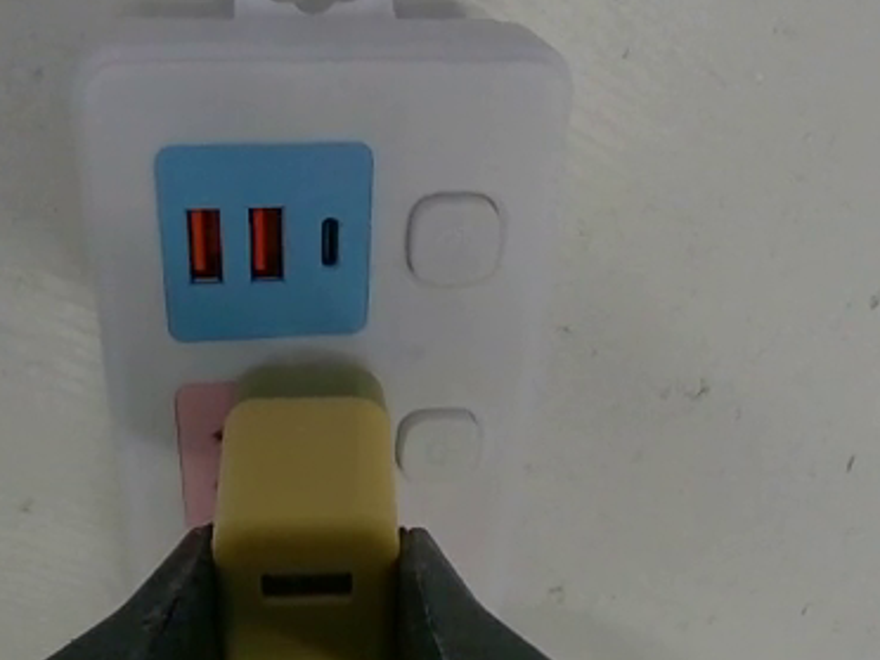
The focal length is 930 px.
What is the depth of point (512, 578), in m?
0.25
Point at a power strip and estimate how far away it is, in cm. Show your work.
Position in the image: (322, 188)
Edges: (93, 251), (548, 285)
Size in pixels = √((548 − 93)² + (285 − 251)²) = 456 px
Physical size ≈ 7.4 cm
Depth = focal length × physical size ÷ size in pixels = 930 × 7.4 ÷ 456 = 15.1 cm
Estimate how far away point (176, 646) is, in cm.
9.5
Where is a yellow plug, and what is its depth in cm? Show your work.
Position in the image: (308, 521)
Edges: (214, 544), (398, 544)
Size in pixels = 398 − 214 = 184 px
Physical size ≈ 2.6 cm
Depth = focal length × physical size ÷ size in pixels = 930 × 2.6 ÷ 184 = 13.1 cm
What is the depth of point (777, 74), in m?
0.20
